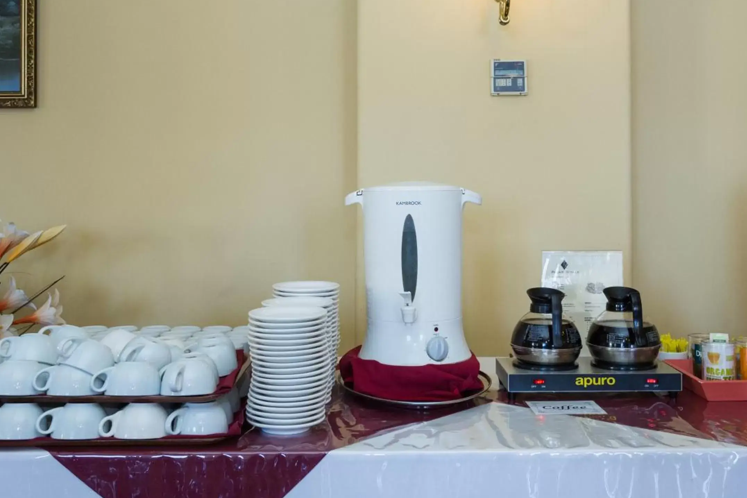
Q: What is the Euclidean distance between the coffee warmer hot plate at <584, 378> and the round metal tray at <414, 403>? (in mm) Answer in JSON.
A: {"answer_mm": 356}
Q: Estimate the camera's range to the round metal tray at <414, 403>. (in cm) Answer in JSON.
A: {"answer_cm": 158.6}
